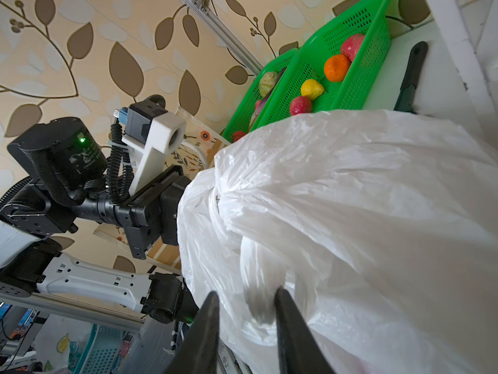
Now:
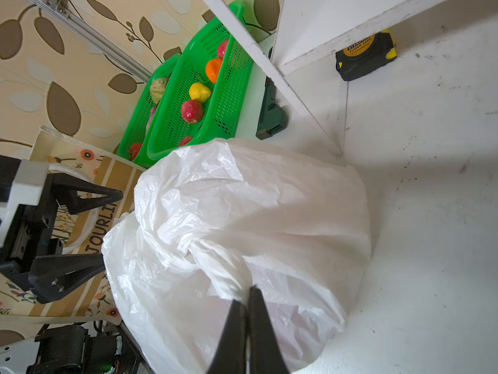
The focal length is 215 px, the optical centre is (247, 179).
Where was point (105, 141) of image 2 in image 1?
[214, 125]
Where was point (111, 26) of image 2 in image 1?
[238, 22]
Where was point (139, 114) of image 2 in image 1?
[245, 104]
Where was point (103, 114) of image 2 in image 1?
[216, 100]
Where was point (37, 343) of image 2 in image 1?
[150, 281]
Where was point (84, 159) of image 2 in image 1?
[202, 138]
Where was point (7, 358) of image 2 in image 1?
[131, 284]
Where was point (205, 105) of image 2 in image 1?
[315, 103]
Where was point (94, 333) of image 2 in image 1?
[183, 286]
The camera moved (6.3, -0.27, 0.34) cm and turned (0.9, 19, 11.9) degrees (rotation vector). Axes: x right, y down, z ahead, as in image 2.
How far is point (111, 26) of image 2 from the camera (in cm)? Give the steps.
In image 1: (238, 22)
Lens distortion: small, but non-square pixels can throw off triangulation
Depth: about 68.3 cm
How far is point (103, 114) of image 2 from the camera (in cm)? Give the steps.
In image 1: (216, 100)
Lens distortion: small, but non-square pixels can throw off triangulation
Depth: about 75.0 cm
